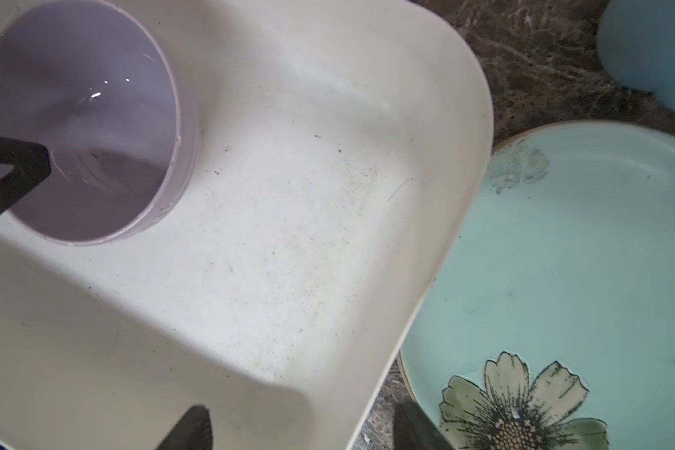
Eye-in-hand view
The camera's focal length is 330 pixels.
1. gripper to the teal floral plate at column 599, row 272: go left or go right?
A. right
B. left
A
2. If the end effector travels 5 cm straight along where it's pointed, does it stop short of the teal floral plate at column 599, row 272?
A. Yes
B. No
A
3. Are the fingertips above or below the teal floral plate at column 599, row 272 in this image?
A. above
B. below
B
